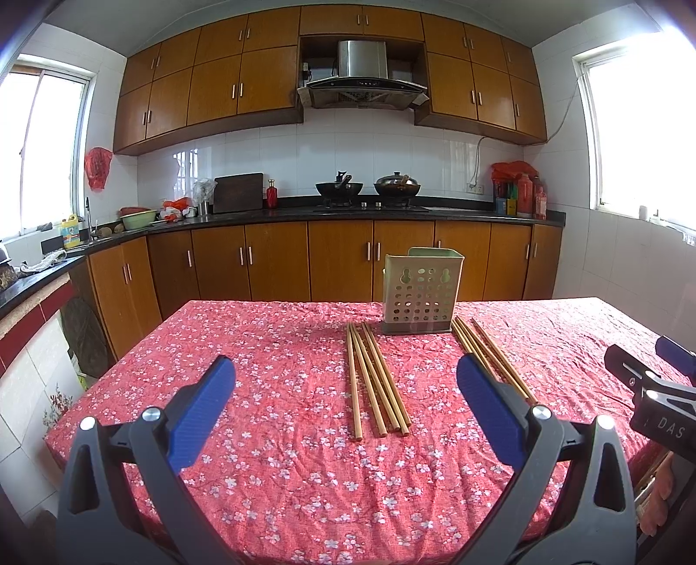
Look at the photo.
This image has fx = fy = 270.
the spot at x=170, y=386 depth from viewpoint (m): 0.30
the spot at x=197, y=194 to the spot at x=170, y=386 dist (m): 1.99
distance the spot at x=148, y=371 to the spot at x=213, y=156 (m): 2.09
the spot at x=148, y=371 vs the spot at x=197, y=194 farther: spot at x=197, y=194
